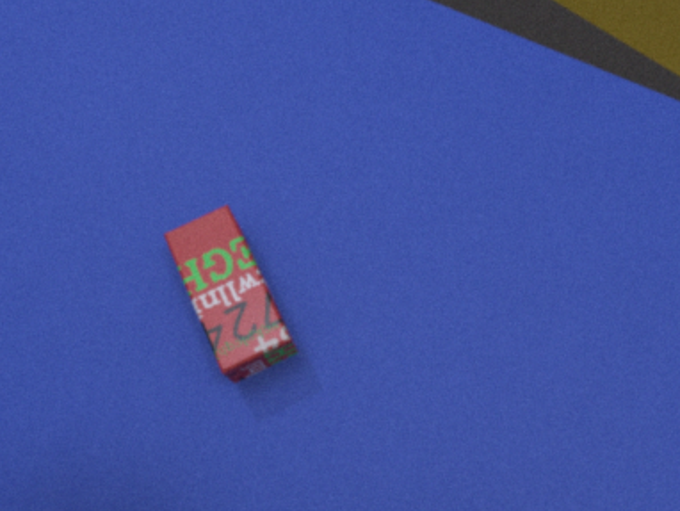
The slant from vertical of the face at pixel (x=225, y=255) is 90 degrees.
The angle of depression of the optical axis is 68 degrees.
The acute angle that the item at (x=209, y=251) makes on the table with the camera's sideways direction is 65 degrees.
